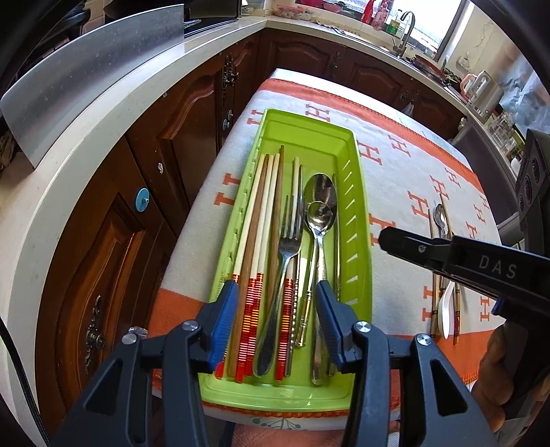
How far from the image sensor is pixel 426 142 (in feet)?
1.265

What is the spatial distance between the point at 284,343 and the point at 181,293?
9.8 centimetres

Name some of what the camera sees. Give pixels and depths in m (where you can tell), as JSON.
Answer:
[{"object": "kitchen counter", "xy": [52, 224]}, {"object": "cloth", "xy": [413, 165], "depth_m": 0.317}, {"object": "fork", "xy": [290, 237], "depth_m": 0.198}, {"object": "green tray", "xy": [309, 122], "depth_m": 0.240}]

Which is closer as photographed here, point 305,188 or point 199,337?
point 199,337

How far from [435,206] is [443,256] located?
27.2cm

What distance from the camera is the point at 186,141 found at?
0.381 meters

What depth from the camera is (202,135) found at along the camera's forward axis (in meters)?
0.458

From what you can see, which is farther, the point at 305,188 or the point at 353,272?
the point at 305,188

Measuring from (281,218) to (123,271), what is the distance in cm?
25.2

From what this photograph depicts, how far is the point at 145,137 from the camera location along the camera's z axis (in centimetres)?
23.5

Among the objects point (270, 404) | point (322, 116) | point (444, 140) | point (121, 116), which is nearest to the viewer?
point (270, 404)

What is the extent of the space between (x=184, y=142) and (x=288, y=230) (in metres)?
0.315

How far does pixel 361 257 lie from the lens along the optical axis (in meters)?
0.172

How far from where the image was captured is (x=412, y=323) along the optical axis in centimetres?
18.6

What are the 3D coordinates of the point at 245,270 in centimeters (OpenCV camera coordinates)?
(-2.4, 3.2, 17.9)

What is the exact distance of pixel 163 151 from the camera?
0.306 m

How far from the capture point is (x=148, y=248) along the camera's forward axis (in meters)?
0.326

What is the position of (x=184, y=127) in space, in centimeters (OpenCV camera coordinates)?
(-17.5, -20.8, 35.0)
